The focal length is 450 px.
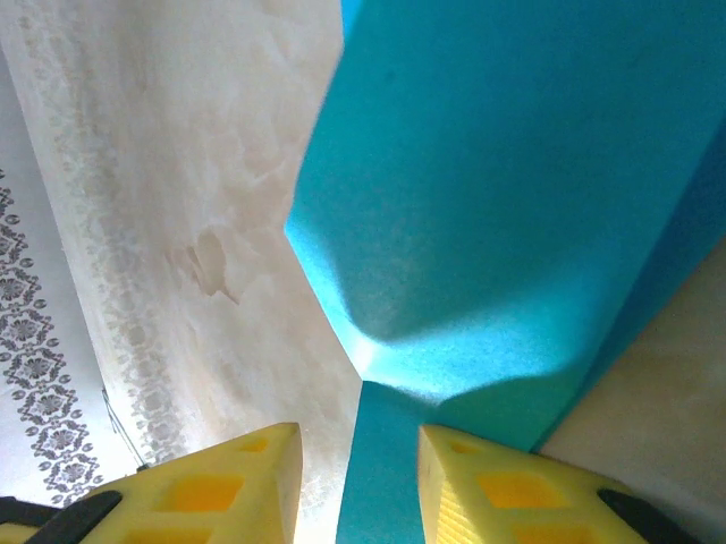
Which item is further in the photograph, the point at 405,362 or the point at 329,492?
the point at 329,492

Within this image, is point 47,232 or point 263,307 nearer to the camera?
point 263,307

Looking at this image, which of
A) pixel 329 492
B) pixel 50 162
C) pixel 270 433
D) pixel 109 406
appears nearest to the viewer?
pixel 270 433

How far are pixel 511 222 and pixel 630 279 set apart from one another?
1.7 cm

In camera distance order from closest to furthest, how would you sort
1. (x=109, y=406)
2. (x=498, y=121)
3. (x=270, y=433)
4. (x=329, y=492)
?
1. (x=498, y=121)
2. (x=270, y=433)
3. (x=329, y=492)
4. (x=109, y=406)

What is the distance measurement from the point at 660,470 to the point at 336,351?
7.5 centimetres

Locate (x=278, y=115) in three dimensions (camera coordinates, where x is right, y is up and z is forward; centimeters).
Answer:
(-2.1, 4.0, 10.9)

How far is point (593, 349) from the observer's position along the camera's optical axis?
0.198 feet

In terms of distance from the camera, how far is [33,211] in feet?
1.935

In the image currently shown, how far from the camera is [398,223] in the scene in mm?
78

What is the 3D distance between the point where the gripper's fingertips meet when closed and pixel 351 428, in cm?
3.0

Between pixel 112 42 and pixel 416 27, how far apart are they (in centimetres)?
18.6

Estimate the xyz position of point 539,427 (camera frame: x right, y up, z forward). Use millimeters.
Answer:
(28, -24, 71)

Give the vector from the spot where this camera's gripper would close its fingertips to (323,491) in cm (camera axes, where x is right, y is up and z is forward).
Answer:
(-1.4, -3.6, 5.5)

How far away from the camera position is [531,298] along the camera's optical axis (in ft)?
0.210

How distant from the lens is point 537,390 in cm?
6.9

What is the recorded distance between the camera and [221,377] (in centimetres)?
20.1

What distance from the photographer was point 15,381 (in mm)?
606

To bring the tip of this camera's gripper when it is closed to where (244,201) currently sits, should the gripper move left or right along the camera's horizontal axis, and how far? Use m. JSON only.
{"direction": "left", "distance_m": 0.037}

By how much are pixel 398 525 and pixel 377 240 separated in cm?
6.8

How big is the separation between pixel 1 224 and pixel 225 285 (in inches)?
23.12

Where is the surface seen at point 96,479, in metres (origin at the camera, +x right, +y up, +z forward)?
(-0.417, -0.318, 0.691)

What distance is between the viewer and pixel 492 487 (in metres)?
0.065

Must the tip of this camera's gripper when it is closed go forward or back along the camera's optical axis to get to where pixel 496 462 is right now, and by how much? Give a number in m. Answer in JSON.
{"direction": "back", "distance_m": 0.021}

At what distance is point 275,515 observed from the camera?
2.73 inches

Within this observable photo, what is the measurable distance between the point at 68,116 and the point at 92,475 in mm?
600

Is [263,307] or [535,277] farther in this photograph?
[263,307]
